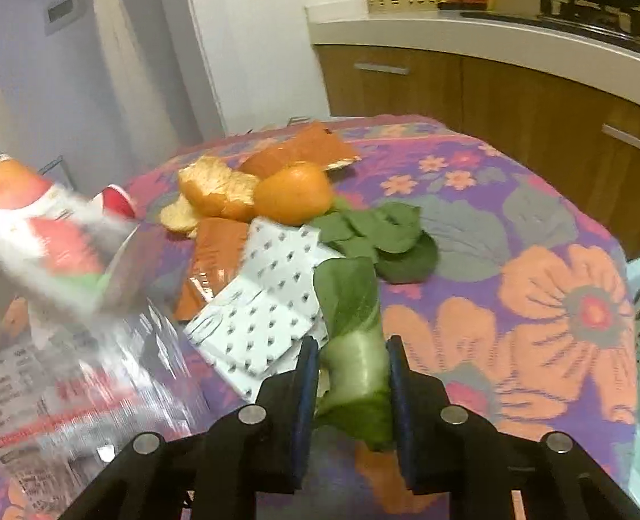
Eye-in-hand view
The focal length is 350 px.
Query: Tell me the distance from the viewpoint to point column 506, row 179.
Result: It's roughly 9.7 inches from the lens.
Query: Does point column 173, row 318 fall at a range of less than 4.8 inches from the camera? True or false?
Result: False.
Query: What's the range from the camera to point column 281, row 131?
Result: Its depth is about 16.6 inches.
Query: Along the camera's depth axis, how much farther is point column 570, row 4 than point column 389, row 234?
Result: by 7.2 inches
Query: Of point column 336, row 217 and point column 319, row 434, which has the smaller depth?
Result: Point column 319, row 434 is closer.
